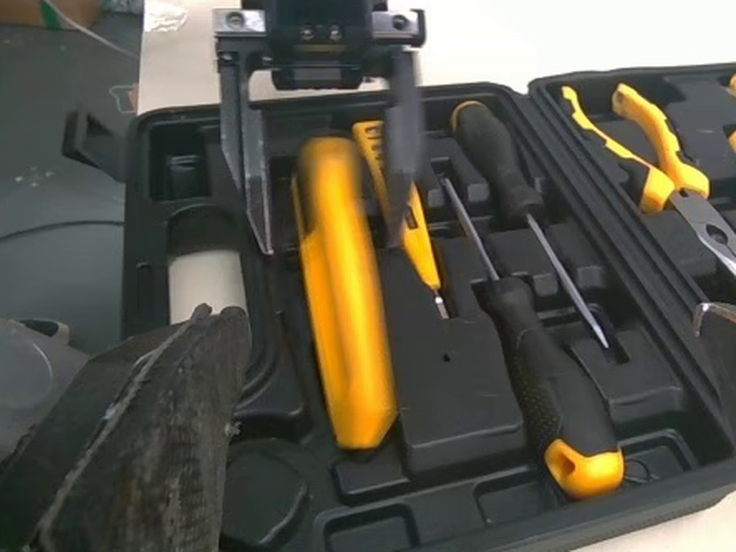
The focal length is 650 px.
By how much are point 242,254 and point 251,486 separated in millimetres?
96

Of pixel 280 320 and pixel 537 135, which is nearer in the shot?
pixel 280 320

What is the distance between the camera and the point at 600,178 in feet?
0.920

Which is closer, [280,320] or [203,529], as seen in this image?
[203,529]

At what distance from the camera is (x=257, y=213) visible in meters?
0.243

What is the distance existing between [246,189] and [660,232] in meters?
0.167

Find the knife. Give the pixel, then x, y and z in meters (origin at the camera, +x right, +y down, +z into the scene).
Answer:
[340,305], at (-0.009, 0.009, 0.213)

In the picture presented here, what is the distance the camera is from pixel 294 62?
230 millimetres

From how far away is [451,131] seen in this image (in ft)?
1.042

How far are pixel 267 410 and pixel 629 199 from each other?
17.1cm

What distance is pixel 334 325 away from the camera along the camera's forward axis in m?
0.215

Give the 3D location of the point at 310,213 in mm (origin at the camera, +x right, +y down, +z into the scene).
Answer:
(-21, -24, 241)

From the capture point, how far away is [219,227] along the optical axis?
0.886 ft

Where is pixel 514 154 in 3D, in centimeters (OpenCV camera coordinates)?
(6.7, -5.6, 29.2)

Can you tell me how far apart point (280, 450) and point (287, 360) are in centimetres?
3.0

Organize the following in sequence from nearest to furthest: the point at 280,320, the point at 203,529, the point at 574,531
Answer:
the point at 203,529
the point at 574,531
the point at 280,320

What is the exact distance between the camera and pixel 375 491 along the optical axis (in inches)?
7.62

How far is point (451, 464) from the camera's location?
19.7 cm
